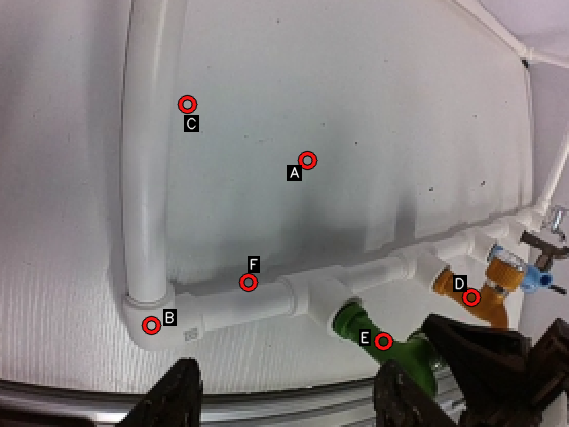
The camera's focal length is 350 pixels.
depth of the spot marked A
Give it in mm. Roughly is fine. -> 311 mm
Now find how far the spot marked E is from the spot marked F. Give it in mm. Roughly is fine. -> 114 mm
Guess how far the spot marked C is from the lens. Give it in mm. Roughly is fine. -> 246 mm
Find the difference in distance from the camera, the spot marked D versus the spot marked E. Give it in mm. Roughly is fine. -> 82 mm
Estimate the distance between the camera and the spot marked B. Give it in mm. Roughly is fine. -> 194 mm
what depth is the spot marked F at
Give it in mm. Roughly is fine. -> 279 mm
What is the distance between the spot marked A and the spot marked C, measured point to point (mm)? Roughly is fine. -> 118 mm
